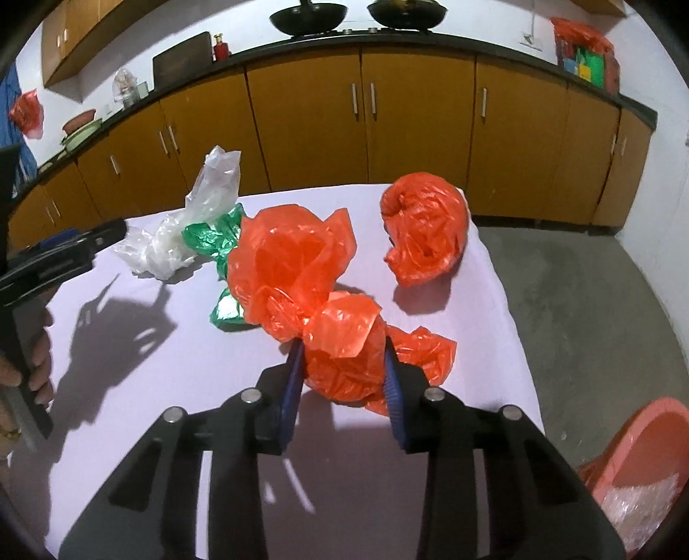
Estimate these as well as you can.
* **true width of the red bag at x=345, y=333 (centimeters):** 3.3
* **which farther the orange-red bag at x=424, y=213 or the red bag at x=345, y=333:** orange-red bag
